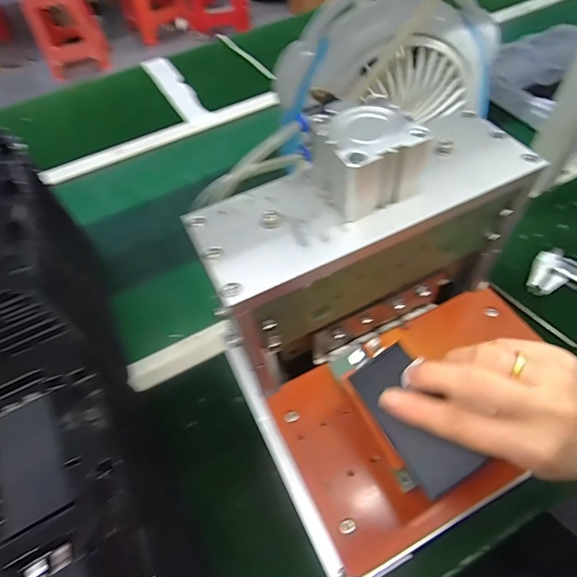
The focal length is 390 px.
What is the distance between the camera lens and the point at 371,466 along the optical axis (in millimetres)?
286

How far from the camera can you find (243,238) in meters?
0.24

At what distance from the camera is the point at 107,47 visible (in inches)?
93.00

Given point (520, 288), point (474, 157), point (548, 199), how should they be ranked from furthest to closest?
point (548, 199) → point (520, 288) → point (474, 157)

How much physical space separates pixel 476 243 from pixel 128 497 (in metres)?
0.31

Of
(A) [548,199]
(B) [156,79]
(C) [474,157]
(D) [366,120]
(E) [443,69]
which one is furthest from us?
(B) [156,79]

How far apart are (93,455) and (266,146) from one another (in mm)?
237

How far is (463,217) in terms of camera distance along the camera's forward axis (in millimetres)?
270

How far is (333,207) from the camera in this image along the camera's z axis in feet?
0.81

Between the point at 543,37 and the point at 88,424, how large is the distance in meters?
0.98

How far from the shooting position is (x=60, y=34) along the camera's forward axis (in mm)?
2226

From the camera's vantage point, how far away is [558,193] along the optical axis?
55.7cm

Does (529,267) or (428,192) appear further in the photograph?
(529,267)

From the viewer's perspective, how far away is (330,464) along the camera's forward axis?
288 mm

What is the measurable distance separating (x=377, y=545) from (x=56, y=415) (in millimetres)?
242

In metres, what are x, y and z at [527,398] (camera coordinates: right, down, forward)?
(0.120, 0.055, 0.195)

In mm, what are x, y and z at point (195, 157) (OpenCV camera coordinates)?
(-154, -216, 663)

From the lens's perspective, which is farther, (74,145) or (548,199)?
(74,145)

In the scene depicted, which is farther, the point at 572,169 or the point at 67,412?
the point at 572,169

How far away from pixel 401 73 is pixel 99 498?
1.526 feet

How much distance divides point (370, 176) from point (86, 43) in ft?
8.81

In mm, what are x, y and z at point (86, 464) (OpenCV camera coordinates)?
(-134, 117, 262)

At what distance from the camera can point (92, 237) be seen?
0.57m
